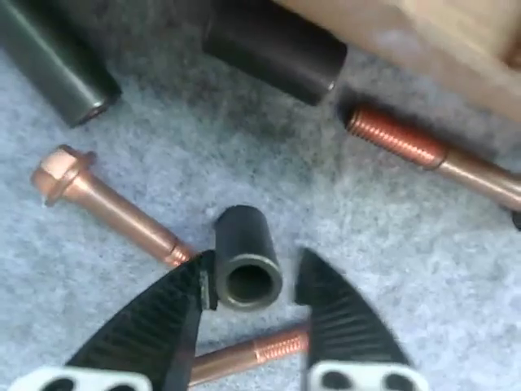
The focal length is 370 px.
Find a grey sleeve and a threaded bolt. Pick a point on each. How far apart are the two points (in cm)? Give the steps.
Grey sleeve: pixel (57, 60), depth ~ 10.0 cm
Threaded bolt: pixel (423, 151), depth ~ 10.9 cm
Gap across the image ~ 10.6 cm
Depth gap = 10.9 - 10.0 = 0.9 cm
Distance = sqrt(gap across the image**2 + depth gap**2) = sqrt(10.6**2 + 0.9**2) = 10.6 cm
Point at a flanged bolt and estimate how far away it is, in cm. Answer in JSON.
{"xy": [107, 203], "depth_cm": 12.1}
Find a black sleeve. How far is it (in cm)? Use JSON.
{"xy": [278, 45], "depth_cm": 9.7}
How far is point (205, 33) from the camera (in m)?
0.100
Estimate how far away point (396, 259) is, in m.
0.133
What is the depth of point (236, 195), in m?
0.127
